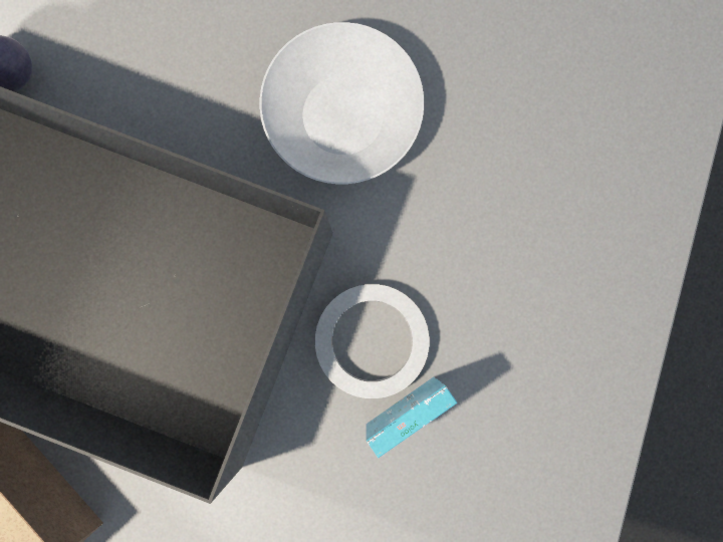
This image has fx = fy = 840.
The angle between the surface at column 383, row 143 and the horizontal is 48°.
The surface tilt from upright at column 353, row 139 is 90°.
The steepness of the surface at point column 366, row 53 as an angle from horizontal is 51°.
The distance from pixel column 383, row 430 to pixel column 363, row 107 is 31.9 centimetres.
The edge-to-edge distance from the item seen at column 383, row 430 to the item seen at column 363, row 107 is 19.2 centimetres.
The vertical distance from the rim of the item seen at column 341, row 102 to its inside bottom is 4.5 centimetres.
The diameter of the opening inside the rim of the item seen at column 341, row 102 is 14.8 centimetres.
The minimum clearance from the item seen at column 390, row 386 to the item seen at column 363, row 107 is 9.5 centimetres.
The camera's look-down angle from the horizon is 86°.
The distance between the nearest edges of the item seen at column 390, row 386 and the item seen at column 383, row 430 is 0.8 centimetres.
